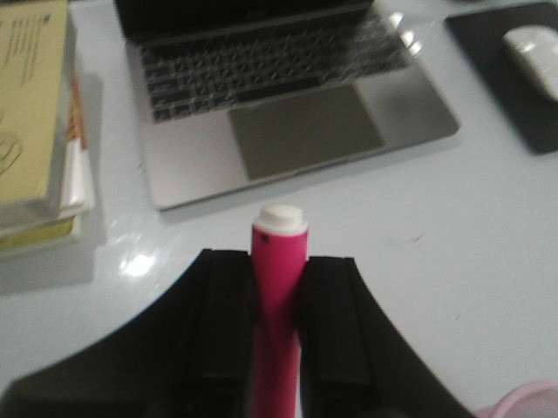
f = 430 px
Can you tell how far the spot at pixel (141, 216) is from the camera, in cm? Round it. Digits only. 37
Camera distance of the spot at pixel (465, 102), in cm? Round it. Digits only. 47
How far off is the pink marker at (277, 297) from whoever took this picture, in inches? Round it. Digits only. 4
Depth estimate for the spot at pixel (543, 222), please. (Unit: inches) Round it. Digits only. 15
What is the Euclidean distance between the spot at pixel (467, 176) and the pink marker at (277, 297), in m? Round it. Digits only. 0.36
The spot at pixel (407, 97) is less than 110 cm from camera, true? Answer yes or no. yes
